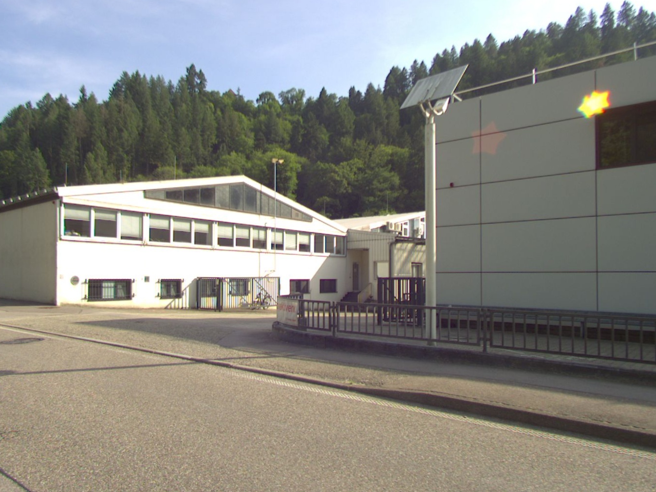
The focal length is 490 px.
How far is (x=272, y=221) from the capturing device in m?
27.7

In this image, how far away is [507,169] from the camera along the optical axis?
15.1m

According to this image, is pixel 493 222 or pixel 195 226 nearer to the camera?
pixel 493 222

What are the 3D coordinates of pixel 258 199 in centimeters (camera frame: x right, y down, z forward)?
(-413, -265, 2853)

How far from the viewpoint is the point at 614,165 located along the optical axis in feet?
44.6

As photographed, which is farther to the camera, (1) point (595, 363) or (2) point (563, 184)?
(2) point (563, 184)

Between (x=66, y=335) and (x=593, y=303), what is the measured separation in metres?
13.2

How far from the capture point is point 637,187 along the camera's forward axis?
13.2m

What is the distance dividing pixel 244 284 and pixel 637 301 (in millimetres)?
17481

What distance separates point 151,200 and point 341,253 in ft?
50.2

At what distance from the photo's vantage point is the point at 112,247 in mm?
19618

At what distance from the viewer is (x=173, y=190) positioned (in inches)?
874

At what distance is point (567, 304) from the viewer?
14.0 metres

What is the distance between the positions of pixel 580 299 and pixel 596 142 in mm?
4060

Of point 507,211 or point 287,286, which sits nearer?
point 507,211

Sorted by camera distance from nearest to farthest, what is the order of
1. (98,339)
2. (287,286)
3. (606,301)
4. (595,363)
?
1. (595,363)
2. (98,339)
3. (606,301)
4. (287,286)

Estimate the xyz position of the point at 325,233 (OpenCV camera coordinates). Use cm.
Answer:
(-25, -78, 3164)

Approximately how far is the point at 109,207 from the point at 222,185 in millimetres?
6551

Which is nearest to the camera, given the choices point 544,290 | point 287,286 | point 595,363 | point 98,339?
point 595,363

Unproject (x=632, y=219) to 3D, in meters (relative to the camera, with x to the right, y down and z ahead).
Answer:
(7.67, -0.64, 13.27)

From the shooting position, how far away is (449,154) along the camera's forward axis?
16121 mm

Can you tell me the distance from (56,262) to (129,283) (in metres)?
3.25

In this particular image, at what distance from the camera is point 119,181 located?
66.1ft
